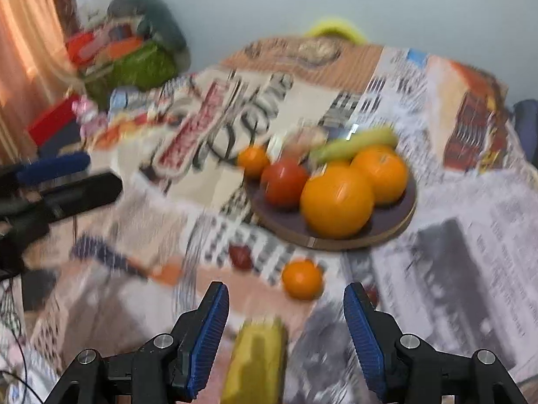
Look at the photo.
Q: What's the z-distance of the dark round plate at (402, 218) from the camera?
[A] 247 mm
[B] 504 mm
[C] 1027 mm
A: A
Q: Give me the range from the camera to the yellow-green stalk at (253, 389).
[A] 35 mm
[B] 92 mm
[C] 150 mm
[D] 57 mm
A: C
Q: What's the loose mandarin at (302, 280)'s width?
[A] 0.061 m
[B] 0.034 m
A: B
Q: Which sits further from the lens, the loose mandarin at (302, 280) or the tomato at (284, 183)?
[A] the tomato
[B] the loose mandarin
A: A
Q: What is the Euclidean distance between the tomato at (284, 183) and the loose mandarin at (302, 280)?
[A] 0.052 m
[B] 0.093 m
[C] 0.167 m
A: B
